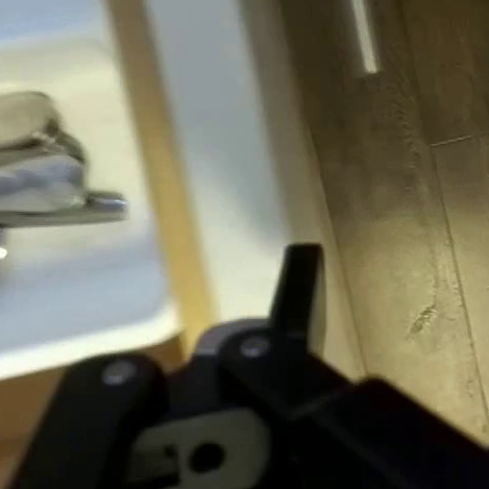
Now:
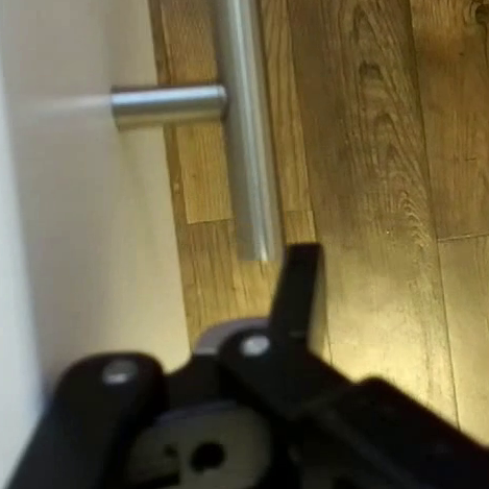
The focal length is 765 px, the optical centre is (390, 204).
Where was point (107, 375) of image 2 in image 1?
on the gripper
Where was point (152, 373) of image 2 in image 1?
on the gripper
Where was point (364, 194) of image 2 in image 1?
[357, 108]
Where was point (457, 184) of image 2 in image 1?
[445, 89]
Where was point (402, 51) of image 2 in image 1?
out of view
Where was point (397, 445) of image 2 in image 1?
on the gripper
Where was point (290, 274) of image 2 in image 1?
on the gripper
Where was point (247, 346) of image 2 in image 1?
on the gripper
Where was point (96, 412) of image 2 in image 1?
on the gripper
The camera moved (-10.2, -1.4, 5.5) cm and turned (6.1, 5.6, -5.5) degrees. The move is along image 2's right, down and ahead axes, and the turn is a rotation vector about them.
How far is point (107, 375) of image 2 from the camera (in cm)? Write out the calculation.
Match in image 1: it moves with the camera, so can't triangulate
Depth: about 10.5 cm
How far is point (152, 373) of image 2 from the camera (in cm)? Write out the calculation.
Match in image 1: it moves with the camera, so can't triangulate
Depth: about 10.8 cm
